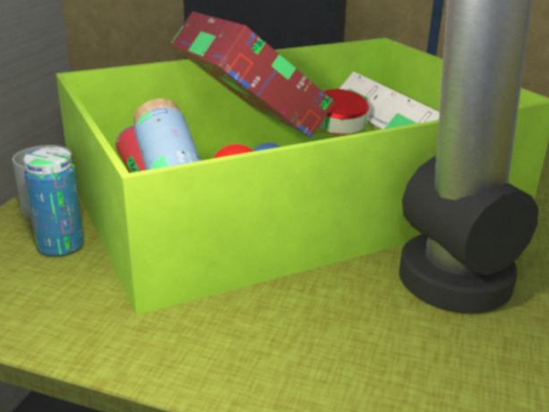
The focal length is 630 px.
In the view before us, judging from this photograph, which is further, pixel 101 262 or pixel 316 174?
pixel 101 262

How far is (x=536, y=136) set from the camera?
0.878 metres

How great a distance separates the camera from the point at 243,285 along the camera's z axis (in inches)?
29.77

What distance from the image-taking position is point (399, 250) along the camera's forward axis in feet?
2.753

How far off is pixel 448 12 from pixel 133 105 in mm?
558

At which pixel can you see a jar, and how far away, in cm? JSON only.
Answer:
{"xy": [163, 135], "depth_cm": 71.1}

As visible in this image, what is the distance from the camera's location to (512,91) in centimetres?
62.6

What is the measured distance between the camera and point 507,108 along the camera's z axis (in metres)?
0.633

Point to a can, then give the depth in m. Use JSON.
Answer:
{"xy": [345, 113], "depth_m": 0.919}

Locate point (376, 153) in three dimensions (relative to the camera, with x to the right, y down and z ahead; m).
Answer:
(0.123, -0.063, 0.761)

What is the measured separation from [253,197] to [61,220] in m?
0.253

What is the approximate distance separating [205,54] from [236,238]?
279 millimetres

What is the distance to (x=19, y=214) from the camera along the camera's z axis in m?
0.902

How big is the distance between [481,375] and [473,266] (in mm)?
118

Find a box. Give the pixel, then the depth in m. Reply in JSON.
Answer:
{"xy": [253, 71], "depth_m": 0.828}

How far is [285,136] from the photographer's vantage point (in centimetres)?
116.5

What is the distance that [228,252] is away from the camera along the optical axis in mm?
724

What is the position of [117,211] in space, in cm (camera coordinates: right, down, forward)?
(-17.4, 0.6, 69.0)

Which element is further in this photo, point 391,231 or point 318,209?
point 391,231
